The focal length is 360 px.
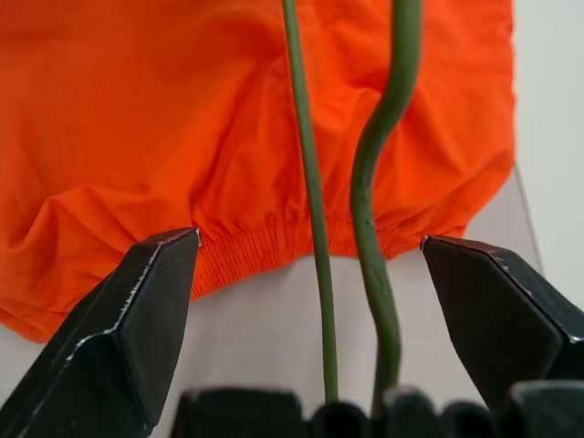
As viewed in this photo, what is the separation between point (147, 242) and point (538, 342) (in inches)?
3.08

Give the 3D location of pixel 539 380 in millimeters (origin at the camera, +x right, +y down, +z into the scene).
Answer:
(43, 27, 60)

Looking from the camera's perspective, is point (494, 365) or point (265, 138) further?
point (265, 138)

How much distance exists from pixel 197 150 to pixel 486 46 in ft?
0.627

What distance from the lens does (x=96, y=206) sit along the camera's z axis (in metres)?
0.157

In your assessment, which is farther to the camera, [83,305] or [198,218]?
[198,218]

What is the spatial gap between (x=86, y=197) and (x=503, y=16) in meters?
0.268

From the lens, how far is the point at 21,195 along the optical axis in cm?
16.2

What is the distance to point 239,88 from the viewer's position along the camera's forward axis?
0.177 metres

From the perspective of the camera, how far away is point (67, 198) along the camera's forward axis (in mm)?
153

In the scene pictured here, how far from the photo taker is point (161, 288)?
7.2 cm

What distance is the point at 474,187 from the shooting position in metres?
0.211

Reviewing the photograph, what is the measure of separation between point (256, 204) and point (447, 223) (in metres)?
0.116

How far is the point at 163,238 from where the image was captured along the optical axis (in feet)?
0.273

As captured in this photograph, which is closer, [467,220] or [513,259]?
[513,259]

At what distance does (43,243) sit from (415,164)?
0.610 ft

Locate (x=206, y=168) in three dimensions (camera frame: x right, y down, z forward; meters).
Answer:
(-0.039, -0.024, 0.174)

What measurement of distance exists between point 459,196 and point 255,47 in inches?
5.50

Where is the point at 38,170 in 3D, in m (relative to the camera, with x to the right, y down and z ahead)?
(-0.115, -0.023, 0.166)

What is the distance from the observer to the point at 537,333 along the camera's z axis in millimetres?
60

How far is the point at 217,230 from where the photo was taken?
0.592ft
